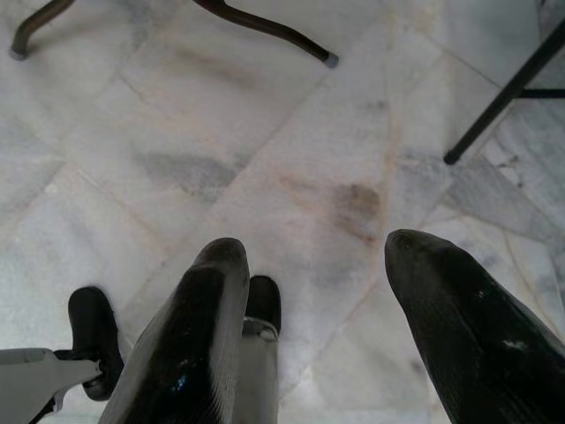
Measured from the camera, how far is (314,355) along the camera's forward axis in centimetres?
62.3

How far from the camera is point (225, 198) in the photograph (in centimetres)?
66.1

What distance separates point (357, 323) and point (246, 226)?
0.859ft

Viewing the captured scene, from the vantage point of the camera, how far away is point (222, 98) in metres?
0.69

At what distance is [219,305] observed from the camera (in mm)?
65

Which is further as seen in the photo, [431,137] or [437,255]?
[431,137]

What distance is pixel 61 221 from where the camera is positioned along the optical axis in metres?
0.66

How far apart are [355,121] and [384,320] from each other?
368 mm

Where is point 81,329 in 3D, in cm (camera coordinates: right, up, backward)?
(-33.4, -19.8, -58.9)

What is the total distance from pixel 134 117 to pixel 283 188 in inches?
12.61

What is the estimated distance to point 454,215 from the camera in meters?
0.66

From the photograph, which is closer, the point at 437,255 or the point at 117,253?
the point at 437,255

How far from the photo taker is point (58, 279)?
2.119 feet

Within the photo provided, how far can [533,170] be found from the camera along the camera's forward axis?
666 millimetres

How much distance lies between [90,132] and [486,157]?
0.76m

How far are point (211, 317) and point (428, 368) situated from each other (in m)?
0.05

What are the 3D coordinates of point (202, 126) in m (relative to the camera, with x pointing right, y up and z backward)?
(-0.155, 0.158, -0.681)

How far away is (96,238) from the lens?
65.5cm

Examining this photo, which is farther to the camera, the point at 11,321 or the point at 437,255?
the point at 11,321

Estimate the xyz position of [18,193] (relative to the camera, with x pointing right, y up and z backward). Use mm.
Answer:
(-502, 32, -671)

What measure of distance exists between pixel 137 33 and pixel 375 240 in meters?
0.62
